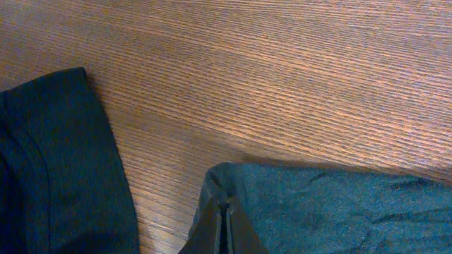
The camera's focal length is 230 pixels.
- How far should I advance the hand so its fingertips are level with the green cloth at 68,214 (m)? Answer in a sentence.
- For the fingertips to be even with the green cloth at 68,214, the arm must advance 0.037 m.
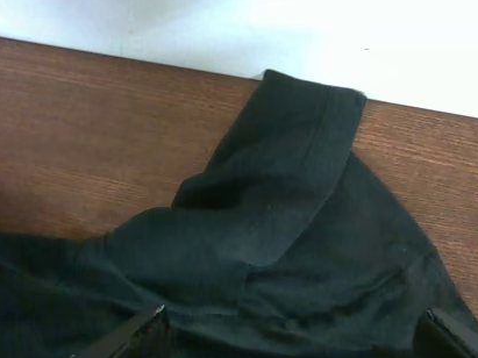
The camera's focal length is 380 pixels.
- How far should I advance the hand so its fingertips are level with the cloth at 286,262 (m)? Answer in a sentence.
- For the fingertips to be even with the cloth at 286,262, the arm must advance 0.115 m.
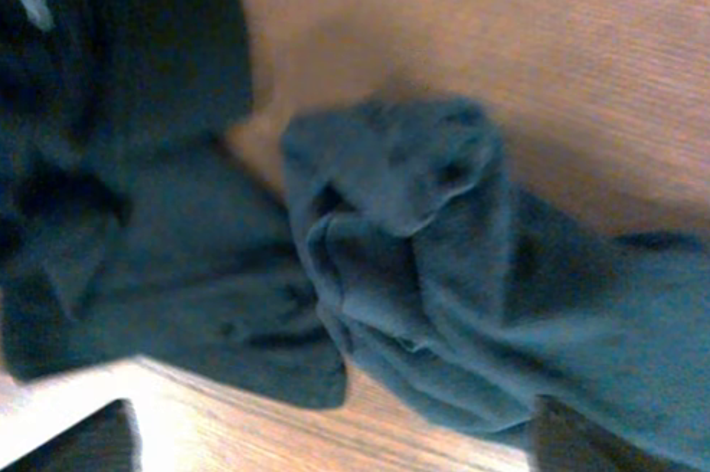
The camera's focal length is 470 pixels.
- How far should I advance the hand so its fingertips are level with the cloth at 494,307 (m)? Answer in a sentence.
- For the fingertips to be even with the cloth at 494,307, the arm must advance 0.069 m.
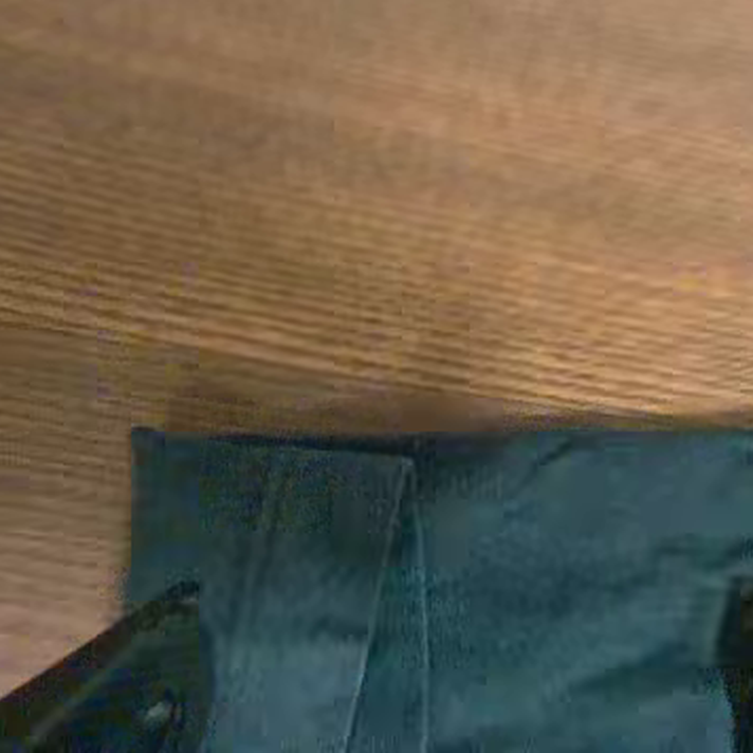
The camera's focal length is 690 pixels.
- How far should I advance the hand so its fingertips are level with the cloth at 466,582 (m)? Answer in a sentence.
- For the fingertips to be even with the cloth at 466,582, the arm must advance 0.032 m.
